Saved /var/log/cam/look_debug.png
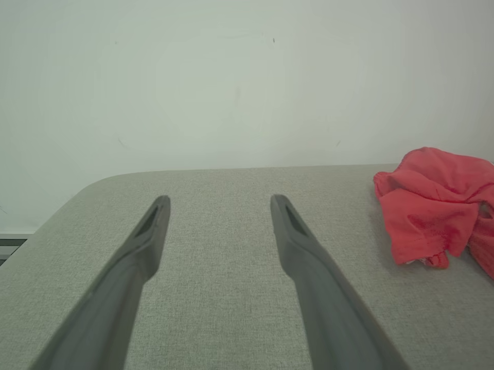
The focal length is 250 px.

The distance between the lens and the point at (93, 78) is 58.8 cm.
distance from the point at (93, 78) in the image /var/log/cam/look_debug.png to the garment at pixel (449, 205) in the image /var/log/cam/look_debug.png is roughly 73.1 cm
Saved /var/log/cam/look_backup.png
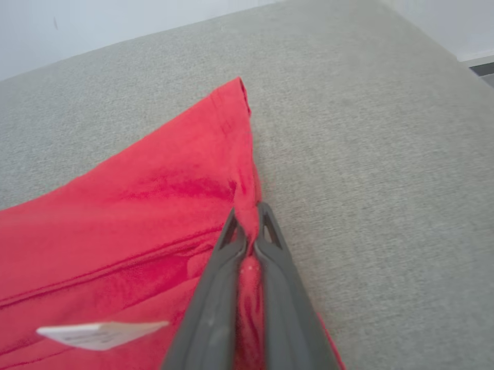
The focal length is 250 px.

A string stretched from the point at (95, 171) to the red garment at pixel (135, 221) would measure 5.4 cm.
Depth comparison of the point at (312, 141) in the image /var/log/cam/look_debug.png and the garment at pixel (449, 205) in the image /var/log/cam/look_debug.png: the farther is the point at (312, 141) in the image /var/log/cam/look_debug.png.
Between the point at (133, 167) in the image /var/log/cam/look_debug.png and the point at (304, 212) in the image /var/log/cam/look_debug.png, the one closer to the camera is the point at (304, 212) in the image /var/log/cam/look_debug.png.
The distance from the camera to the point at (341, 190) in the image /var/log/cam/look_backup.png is 15.0 cm.
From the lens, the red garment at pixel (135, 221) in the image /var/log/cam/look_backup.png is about 15.1 cm away.
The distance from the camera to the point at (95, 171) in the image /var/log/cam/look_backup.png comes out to 17.5 cm.
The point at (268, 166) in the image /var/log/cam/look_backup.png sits 16.7 cm from the camera.
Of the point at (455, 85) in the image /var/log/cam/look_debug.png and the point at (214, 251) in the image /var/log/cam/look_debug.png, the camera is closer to the point at (214, 251) in the image /var/log/cam/look_debug.png.
